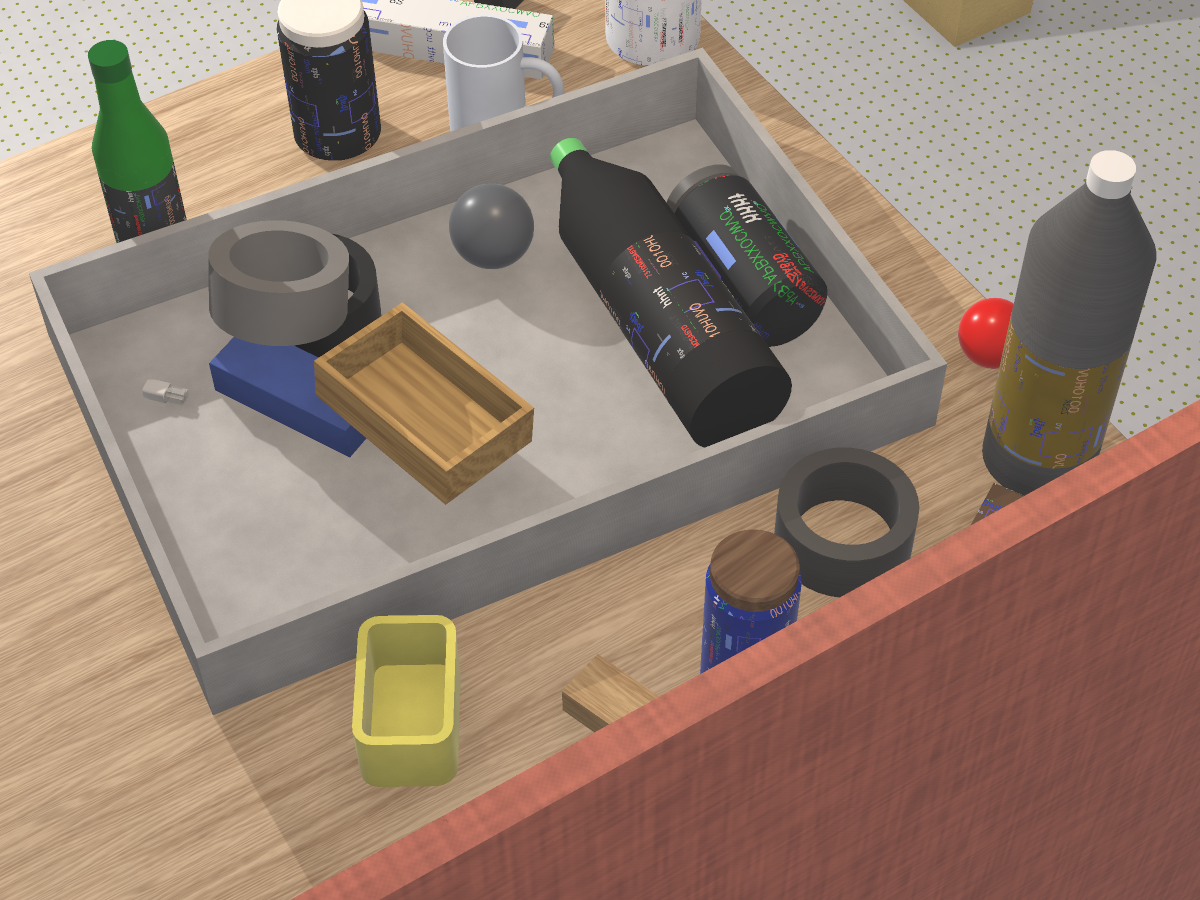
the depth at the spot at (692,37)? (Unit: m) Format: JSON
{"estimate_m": 1.91}
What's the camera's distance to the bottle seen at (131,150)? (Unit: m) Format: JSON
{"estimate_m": 1.64}
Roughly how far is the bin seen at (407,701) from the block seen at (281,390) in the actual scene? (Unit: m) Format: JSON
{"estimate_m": 0.28}
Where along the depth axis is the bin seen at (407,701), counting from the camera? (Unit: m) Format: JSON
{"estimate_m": 1.51}
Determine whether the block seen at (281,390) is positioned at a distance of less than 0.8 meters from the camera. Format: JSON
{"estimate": false}
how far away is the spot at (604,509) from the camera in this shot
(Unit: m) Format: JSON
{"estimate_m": 1.54}
